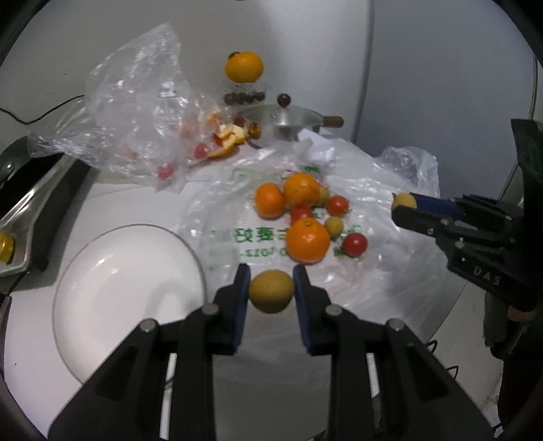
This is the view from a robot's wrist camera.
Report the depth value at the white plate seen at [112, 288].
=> about 16.1 cm
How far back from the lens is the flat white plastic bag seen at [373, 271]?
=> about 19.7 cm
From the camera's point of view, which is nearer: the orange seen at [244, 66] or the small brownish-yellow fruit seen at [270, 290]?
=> the small brownish-yellow fruit
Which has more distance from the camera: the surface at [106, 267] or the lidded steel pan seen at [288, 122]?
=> the lidded steel pan seen at [288, 122]
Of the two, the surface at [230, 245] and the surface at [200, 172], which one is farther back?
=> the surface at [200, 172]
